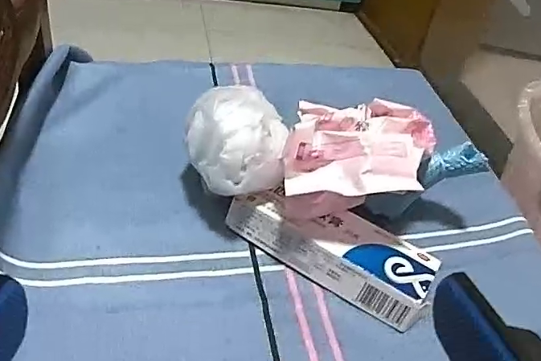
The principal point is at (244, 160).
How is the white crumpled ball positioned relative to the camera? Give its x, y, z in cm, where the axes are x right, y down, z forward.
[0.4, 0.1, 28.7]

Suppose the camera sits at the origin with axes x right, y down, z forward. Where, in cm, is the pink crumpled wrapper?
[6.9, 0.5, 27.2]

